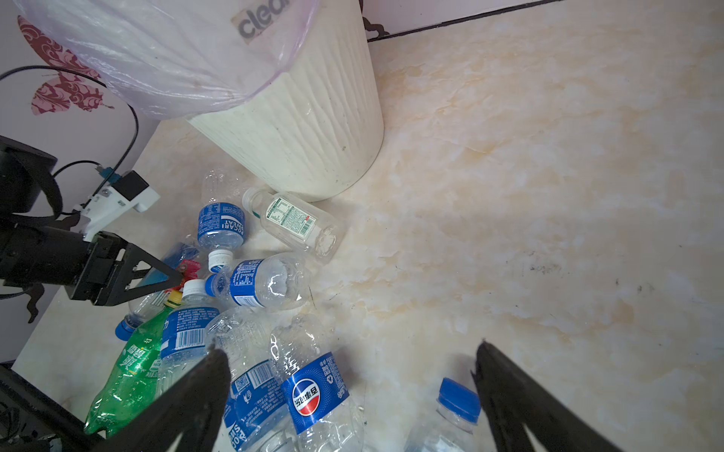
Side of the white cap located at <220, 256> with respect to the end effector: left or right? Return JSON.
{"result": "left"}

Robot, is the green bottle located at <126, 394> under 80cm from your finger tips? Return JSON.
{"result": true}

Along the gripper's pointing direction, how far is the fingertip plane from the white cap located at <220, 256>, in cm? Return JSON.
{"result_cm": 23.1}

